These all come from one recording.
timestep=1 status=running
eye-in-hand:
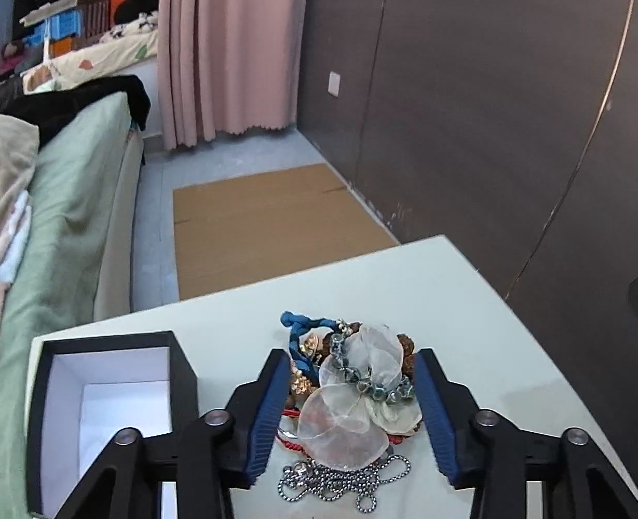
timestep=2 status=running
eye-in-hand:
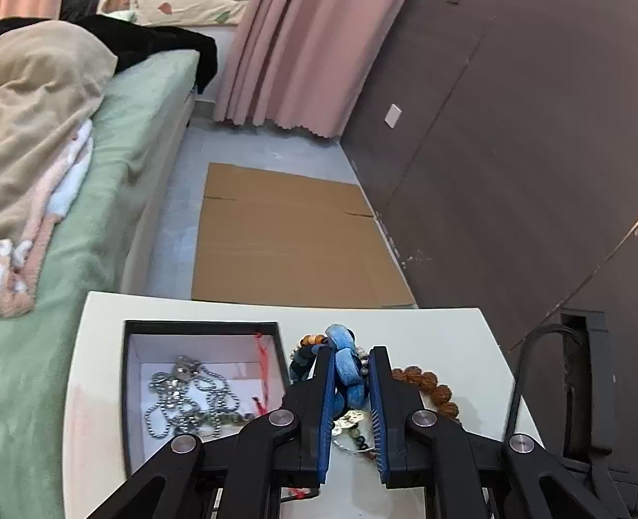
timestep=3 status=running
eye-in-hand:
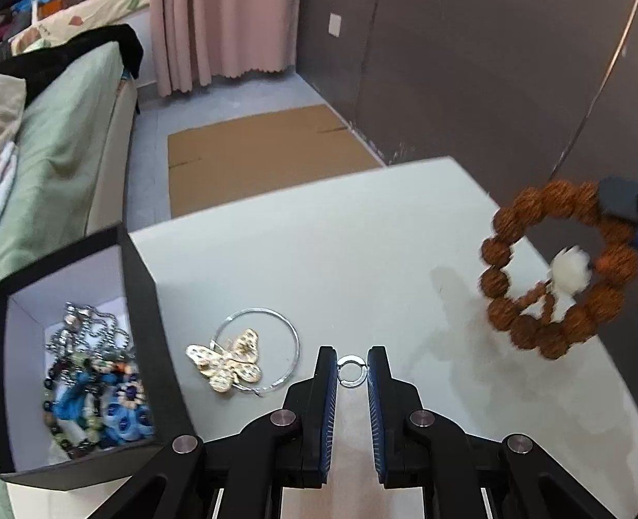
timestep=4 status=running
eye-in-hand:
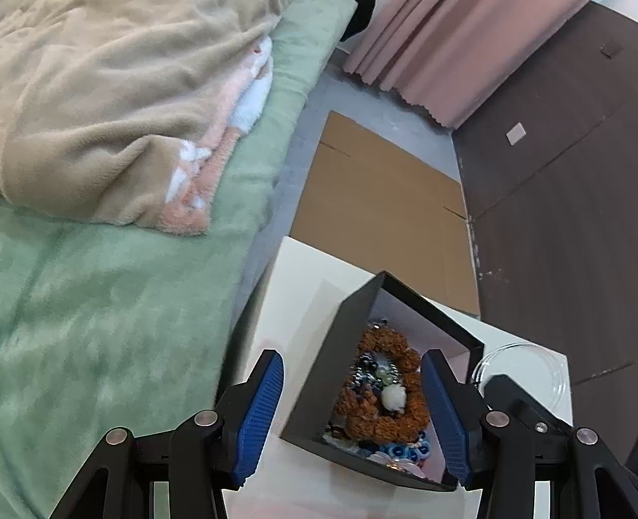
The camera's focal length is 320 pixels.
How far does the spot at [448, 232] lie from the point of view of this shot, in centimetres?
107.2 cm

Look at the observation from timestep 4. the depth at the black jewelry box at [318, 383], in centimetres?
17.4 cm

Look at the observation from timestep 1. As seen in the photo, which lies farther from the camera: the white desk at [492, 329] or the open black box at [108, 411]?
The white desk

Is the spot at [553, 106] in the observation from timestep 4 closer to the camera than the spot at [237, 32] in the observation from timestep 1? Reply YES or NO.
YES

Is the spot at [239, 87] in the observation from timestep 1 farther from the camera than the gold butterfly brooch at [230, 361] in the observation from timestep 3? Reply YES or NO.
YES

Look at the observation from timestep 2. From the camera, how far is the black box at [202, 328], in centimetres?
18.6 cm

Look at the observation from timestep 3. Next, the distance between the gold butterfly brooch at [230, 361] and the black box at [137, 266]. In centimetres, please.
7.0 cm

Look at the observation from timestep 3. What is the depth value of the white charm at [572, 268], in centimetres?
8.9 cm

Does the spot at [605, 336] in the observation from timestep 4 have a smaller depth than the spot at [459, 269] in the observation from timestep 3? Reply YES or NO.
NO

